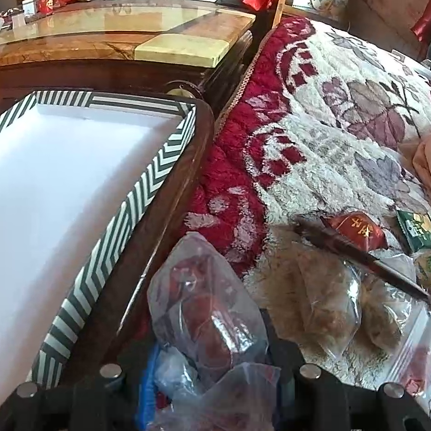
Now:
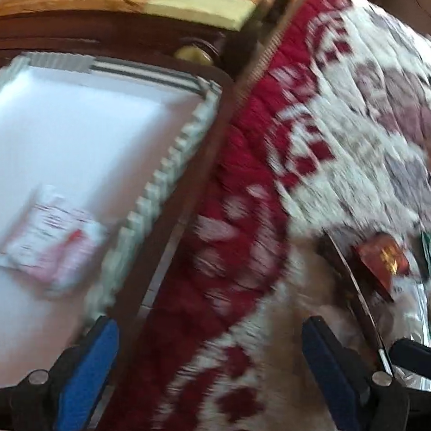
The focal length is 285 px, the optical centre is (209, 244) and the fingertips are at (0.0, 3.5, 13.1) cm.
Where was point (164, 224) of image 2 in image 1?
[153, 216]
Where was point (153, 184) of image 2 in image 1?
[140, 184]
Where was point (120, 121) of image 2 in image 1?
[115, 144]
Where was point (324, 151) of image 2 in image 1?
[295, 155]
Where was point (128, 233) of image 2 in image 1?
[117, 222]
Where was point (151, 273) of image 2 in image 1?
[146, 257]
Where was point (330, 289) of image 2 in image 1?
[309, 258]
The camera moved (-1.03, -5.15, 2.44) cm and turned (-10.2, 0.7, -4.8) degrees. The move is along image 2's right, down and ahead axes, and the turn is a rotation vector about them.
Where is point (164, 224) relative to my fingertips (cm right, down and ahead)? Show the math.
Same point in image 1: (153, 216)
Lens distortion: small
With the camera's turn undone = (153, 216) rotated by (10.2, -0.7, 4.8) degrees = (152, 158)
Shift in y = 158 − 224 = -66 px
Pixels from centre = 158 − 244 = -86 px
Depth = (focal length × move down − pixels from centre × move ahead) ÷ shift = (285 × (-5.15) − (-86) × 2.44) ÷ (-66) = (-1467.75 − (-209.84)) ÷ (-66) = -1257.91 ÷ (-66) = 19.1 cm
Right of the camera = (x − centre x) × depth ÷ focal length = (164 − 209) × 19.1 ÷ 285 = -3.0 cm
Down from the camera = (y − centre y) × depth ÷ focal length = (224 − 244) × 19.1 ÷ 285 = -1.3 cm
Offset = (right, down, depth) − fingertips = (-3.0, -1.3, 19.1) − (0.0, 3.5, 13.1) = (-3.0, -4.8, 6.0) cm
Between the fingers? no
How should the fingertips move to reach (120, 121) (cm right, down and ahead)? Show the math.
Same point in image 1: (115, 144)
Lens distortion: large, but it mostly cancels out here
With the camera's turn undone = (115, 144) rotated by (10.2, -0.7, 4.8) degrees = (114, 73)
Shift in y = 73 − 121 = -48 px
Pixels from centre = 73 − 244 = -171 px
Depth = (focal length × move down − pixels from centre × move ahead) ÷ shift = (285 × (-5.15) − (-171) × 2.44) ÷ (-48) = (-1467.75 − (-417.24)) ÷ (-48) = -1050.51 ÷ (-48) = 21.9 cm
Right of the camera ≈ -7.6 cm
Down from the camera ≈ -10.5 cm
Offset = (right, down, depth) − fingertips = (-7.6, -10.5, 21.9) − (0.0, 3.5, 13.1) = (-7.6, -14.0, 8.8) cm
Between the fingers? no
